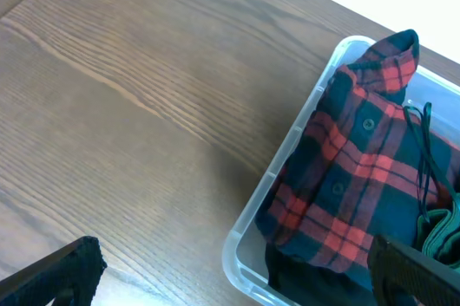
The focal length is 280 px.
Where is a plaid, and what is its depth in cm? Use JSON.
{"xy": [341, 198], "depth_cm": 24.6}
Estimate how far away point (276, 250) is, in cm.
27.4
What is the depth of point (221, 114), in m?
0.398
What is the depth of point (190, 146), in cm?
37.8
